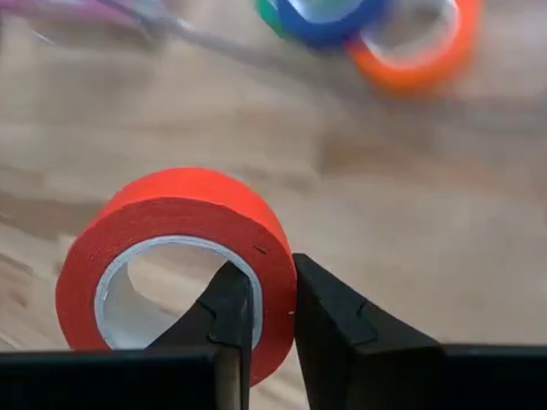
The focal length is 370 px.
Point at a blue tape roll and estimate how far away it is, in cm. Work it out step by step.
Position in the image: (331, 32)
Edges: (280, 22), (376, 22)
Size in the image = 376 − 280 = 96 px
Physical size ≈ 5.1 cm
Distance = focal length × physical size / size in the image = 370 × 5.1 / 96 = 19.7 cm
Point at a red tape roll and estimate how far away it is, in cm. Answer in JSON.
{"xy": [187, 202], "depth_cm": 8.7}
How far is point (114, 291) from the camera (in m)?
0.10
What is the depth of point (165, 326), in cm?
11.6
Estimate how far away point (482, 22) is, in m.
0.19
